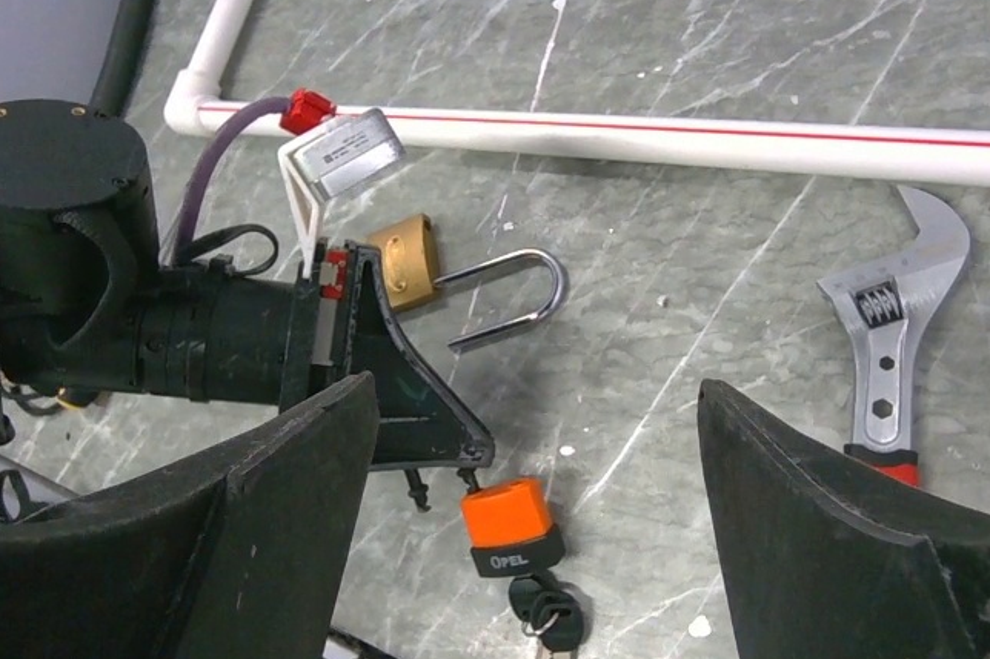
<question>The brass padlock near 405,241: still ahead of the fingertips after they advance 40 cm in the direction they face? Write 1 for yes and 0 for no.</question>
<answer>0</answer>
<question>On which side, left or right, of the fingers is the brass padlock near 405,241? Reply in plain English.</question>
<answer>Aligning the TCP with the brass padlock near 405,241 requires a shift to the left.</answer>
